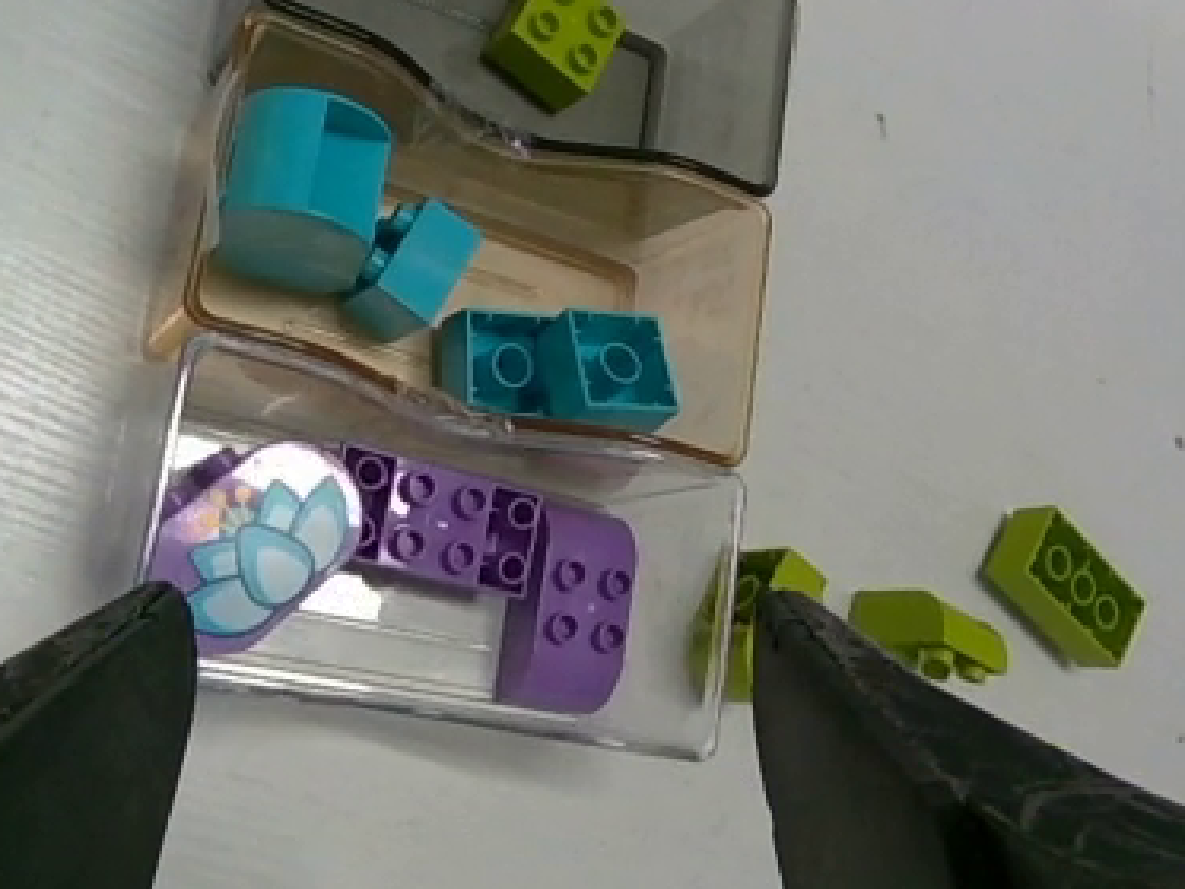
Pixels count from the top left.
To tow the small lime green lego @ 1040,566 further from the centre of the photo, which side of it should the rope be tied to, left or right?

right

Which way, left or right, is the correct direction to pan the camera to centre the small lime green lego @ 1040,566?

right

